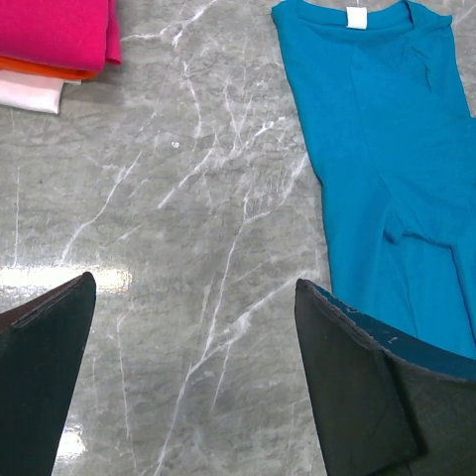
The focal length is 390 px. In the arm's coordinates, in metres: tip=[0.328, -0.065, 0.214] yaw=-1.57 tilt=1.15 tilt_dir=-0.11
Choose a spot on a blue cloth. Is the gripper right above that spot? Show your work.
Blue cloth: pixel (424, 253)
Going straight down, the gripper lands at: (149, 317)
Offset right in the picture ≈ 0.287 m
Offset up in the picture ≈ 0.072 m
Picture right, in the arm's axes = (cos(yaw), sin(yaw)) = (cos(-1.57), sin(-1.57)) = (0.001, -1.000)
Picture up, in the arm's axes = (-sin(yaw), cos(yaw)) = (1.000, 0.001)
Move = offset right × picture right + offset up × picture up = 0.287 × (0.001, -1.000) + 0.072 × (1.000, 0.001) = (0.072, -0.287) m
Target = tip + move = (0.328, -0.065) + (0.072, -0.287) = (0.400, -0.352) m
Distance to move = √(0.072² + (-0.287)²) = 0.296 m
Lined up (within 0.02 m)? 0.296 ≥ 0.02, so no
